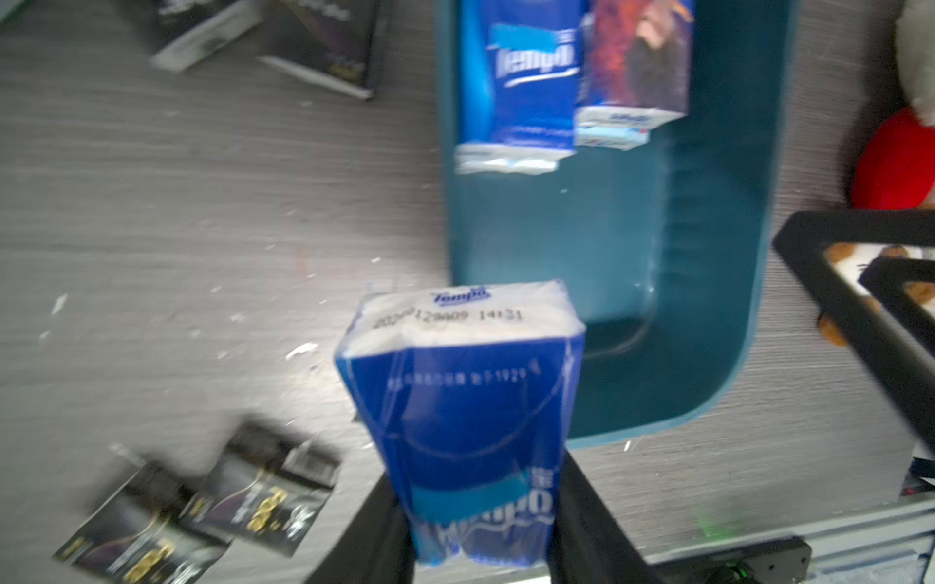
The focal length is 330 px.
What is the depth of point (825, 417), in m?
0.308
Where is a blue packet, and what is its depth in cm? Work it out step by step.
Location: (521, 55)
Endpoints: (460, 84), (577, 88)
Apparent span = √((577 − 460)² + (88 − 84)²) = 117 px
True span ≈ 4.9 cm
Depth = focal length × true span / apparent span = 330 × 4.9 / 117 = 13.8 cm
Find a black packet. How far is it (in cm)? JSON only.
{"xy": [323, 37], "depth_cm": 14.5}
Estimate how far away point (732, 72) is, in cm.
16.1
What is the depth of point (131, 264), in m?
0.165
